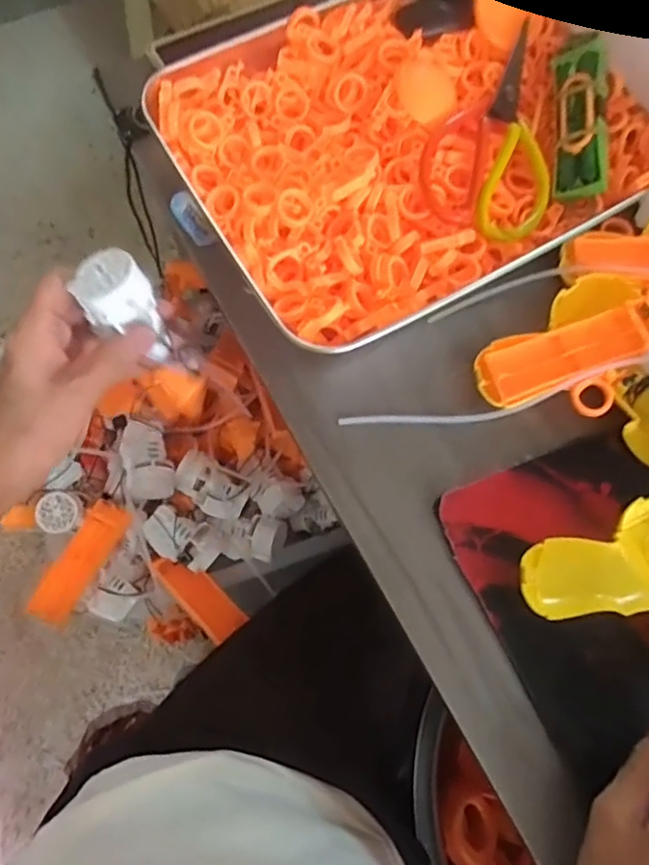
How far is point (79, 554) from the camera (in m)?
0.52
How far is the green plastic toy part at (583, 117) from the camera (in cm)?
41.0
